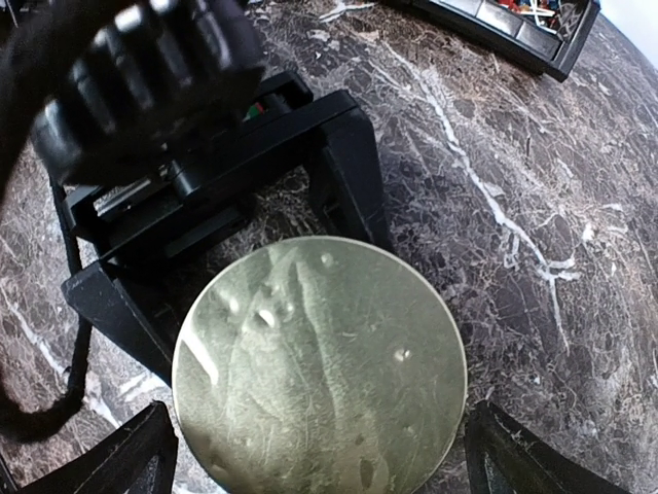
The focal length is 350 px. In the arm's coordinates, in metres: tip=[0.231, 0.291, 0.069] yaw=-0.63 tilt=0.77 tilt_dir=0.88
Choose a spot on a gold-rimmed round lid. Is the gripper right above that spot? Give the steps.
Gold-rimmed round lid: at (319, 376)
Going straight down, the gripper lands at: (320, 426)
Error right in the image ~ -0.001 m
Error up in the image ~ 0.015 m
Image right, in the arm's axes = (cos(yaw), sin(yaw)) = (cos(-0.63), sin(-0.63)) = (0.808, -0.589)
Image up, in the arm's axes = (-sin(yaw), cos(yaw)) = (0.589, 0.808)
Move = error right * image right + error up * image up = -0.001 * (0.808, -0.589) + 0.015 * (0.589, 0.808) = (0.008, 0.013) m
Target = tip + move = (0.231, 0.291) + (0.008, 0.013) = (0.239, 0.304) m
Distance to move = sqrt(0.008**2 + 0.013**2) = 0.015 m
Lined up (within 0.02 m)? 0.015 < 0.02, so yes
